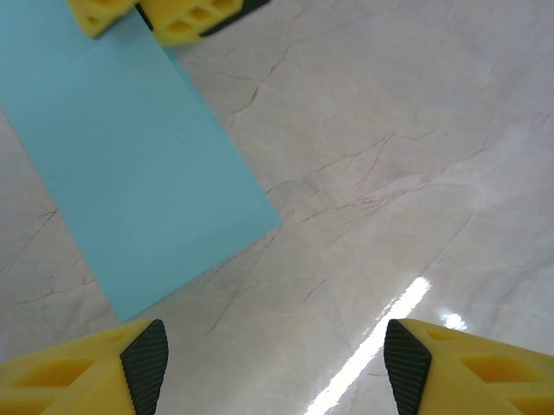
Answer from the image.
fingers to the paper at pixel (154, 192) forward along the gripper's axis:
9.8 cm
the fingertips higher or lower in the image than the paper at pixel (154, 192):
lower
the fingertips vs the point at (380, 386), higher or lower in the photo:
higher
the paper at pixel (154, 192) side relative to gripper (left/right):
left
